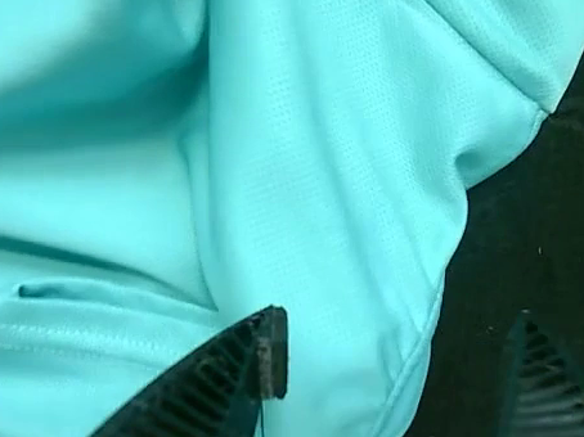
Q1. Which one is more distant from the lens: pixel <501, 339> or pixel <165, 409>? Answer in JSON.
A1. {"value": "pixel <501, 339>"}

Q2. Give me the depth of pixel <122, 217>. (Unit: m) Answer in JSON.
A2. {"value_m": 0.179}

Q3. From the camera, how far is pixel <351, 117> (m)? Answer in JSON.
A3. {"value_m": 0.163}

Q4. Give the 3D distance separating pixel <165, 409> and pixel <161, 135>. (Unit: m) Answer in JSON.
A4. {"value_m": 0.103}

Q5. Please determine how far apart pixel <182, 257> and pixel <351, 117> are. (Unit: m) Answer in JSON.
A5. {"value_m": 0.066}

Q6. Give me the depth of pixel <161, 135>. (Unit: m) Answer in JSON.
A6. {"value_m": 0.181}

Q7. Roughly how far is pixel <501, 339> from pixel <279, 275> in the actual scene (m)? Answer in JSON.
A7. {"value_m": 0.093}

